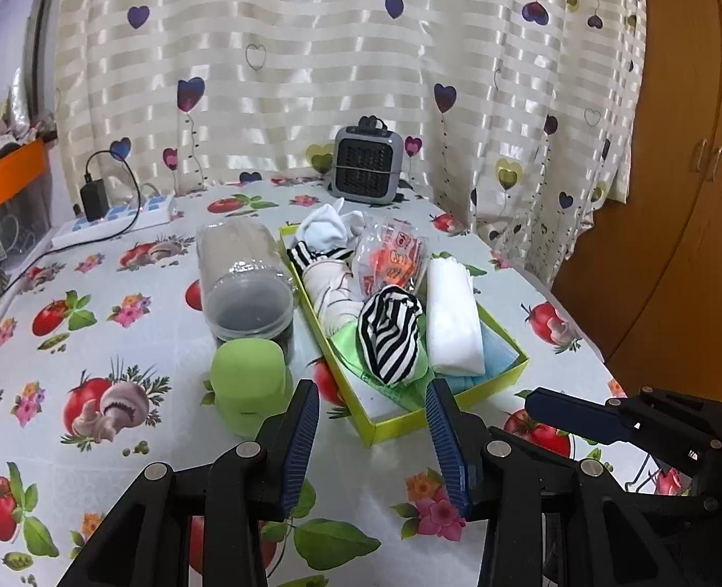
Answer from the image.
Figure out whether the power strip near 116,223 or the green-capped bottle near 249,374 is nearer the camera.
=> Should be the green-capped bottle.
Estimate the camera's range to the black-and-white striped sock near 389,340.
=> I'd estimate 22.4 cm.
Could you estimate how much farther the point at 496,66 is from the camera than the yellow-green box near 397,428?
=> The point at 496,66 is 25.0 cm farther back.
Which lies at a shorter distance from the camera: the small grey heater near 366,166 or the orange-printed plastic bag near 392,259?
=> That's the orange-printed plastic bag.
